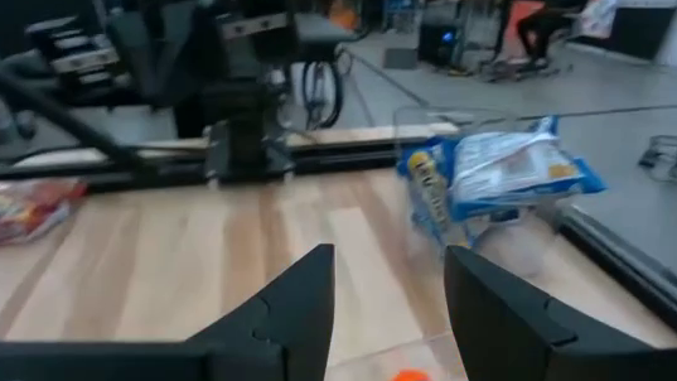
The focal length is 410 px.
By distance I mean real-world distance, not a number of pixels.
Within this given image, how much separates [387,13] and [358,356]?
5.531 metres

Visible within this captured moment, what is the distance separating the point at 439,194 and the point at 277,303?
0.377 meters

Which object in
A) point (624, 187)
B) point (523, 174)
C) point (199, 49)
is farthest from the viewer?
point (624, 187)

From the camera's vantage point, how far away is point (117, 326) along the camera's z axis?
36.7 centimetres

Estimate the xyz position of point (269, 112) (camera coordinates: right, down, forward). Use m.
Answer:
(-0.101, -0.113, 0.603)

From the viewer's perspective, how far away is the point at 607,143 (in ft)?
10.568

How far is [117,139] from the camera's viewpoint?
0.567 m

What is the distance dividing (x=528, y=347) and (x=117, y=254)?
19.16 inches

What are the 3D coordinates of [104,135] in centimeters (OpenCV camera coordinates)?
(-31.1, -7.3, 55.2)

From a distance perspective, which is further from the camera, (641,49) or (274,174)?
(641,49)

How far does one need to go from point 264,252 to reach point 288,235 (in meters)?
0.043

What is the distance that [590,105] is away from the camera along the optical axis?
3.871 meters

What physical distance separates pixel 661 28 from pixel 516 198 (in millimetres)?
5973

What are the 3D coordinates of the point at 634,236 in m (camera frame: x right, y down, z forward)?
(1.569, 0.244, 2.086)

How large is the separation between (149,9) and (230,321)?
0.913ft

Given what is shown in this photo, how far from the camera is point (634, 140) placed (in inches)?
129.05

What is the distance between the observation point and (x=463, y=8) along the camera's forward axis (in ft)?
15.311

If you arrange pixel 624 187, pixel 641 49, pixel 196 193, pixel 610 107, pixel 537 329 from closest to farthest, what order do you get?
pixel 537 329 → pixel 196 193 → pixel 624 187 → pixel 610 107 → pixel 641 49

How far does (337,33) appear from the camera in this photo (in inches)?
42.15

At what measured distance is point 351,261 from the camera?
1.495ft

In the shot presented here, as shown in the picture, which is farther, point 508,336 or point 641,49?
point 641,49

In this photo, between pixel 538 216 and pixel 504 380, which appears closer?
pixel 504 380

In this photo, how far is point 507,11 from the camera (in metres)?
4.493
